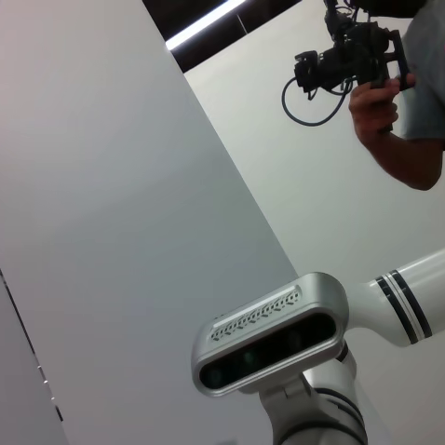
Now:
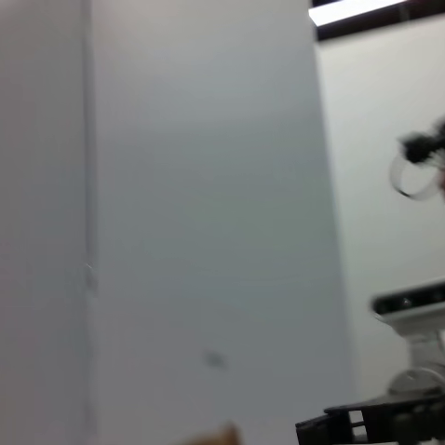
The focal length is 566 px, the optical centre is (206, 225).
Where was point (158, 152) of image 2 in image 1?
[84, 254]
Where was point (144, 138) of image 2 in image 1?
[63, 245]
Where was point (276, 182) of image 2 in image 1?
[215, 240]
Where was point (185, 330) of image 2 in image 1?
[184, 429]
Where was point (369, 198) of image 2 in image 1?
[289, 206]
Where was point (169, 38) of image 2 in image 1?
[51, 137]
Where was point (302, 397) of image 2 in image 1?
out of view
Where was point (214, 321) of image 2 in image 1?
[210, 407]
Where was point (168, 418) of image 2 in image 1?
out of view
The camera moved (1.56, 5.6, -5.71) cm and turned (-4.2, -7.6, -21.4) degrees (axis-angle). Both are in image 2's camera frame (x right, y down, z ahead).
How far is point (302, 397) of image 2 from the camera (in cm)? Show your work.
Match in image 1: out of view, so can't triangulate
Depth ~ 83.2 cm
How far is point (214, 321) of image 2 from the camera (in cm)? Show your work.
Match in image 1: (210, 407)
Lens distortion: small
With the camera's turn undone = (210, 407) rotated by (4.2, 7.6, 21.4) degrees = (225, 366)
Shift in y = 366 - 321 = 45 px
Pixels from centre = 366 - 225 = 141 px
Depth = (focal length * move down - pixels from centre * move ahead) / shift = (566 * 5.6 - 141 * (-5.71)) / 45 = (3169.6 - (-805.11)) / 45 = 3974.71 / 45 = 88.3 cm
